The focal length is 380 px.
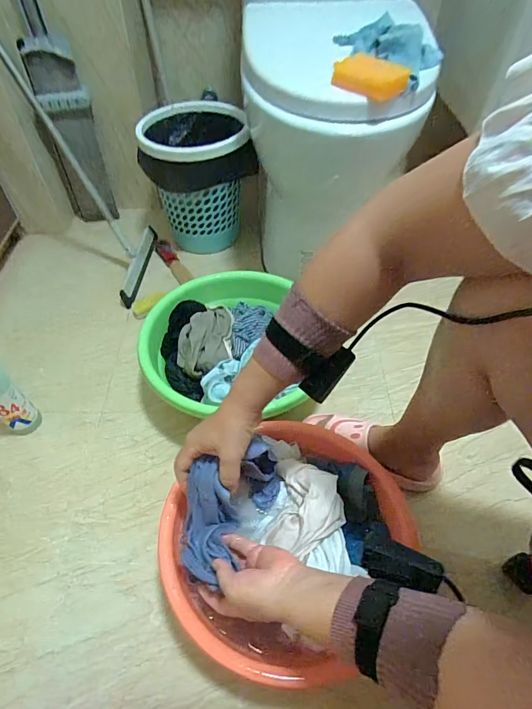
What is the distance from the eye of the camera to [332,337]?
0.39 meters

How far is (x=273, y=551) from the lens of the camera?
1.255ft

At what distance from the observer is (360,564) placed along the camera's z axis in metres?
0.48

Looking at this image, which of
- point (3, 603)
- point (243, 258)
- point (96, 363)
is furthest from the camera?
point (243, 258)

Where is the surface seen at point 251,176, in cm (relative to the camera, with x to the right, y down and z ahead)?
(-3.9, -39.4, 94.4)

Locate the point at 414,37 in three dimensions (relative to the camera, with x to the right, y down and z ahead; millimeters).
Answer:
(234, -500, 726)

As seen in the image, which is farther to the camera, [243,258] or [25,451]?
[243,258]

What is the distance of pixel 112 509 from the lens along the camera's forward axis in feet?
2.00

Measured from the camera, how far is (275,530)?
490 mm

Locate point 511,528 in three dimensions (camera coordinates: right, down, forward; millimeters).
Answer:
(398, 289, 608)

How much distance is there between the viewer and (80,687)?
0.44 metres

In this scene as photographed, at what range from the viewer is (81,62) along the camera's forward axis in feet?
3.89

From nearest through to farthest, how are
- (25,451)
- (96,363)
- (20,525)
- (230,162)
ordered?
(20,525), (25,451), (96,363), (230,162)

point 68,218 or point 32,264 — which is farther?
point 68,218

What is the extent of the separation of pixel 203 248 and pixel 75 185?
40.1 centimetres

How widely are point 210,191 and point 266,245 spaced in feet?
0.68

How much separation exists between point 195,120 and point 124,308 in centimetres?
48.8

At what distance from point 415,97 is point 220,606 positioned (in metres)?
0.78

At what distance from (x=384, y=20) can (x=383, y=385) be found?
63.2cm

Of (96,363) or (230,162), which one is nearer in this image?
(96,363)

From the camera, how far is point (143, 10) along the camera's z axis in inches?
42.43

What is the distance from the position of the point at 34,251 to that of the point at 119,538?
829 millimetres

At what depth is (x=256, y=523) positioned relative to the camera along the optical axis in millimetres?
522
